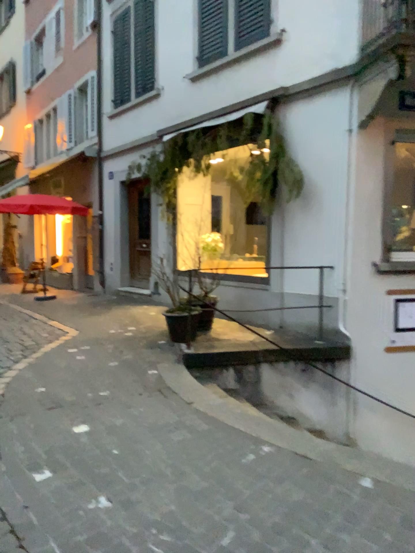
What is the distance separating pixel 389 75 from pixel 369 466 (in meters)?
3.60

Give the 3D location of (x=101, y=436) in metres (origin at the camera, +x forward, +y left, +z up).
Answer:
(3.05, 0.71, -1.12)

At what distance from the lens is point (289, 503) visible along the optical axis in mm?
2244

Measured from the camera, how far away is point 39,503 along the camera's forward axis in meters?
2.30

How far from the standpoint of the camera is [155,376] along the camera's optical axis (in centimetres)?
444

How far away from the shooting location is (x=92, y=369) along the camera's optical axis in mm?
4621

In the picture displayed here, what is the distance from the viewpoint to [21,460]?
9.07ft

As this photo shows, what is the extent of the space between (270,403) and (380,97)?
318 centimetres

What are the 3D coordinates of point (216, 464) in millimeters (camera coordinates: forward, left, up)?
(2645, -56, -1135)

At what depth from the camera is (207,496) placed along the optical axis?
7.59 feet

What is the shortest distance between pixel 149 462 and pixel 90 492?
402 mm

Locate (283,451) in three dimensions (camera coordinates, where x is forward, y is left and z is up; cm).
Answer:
(281, -48, -112)

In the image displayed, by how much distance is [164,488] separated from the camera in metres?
2.40

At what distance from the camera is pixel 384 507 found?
2.20 meters

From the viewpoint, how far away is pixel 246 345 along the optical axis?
16.1ft
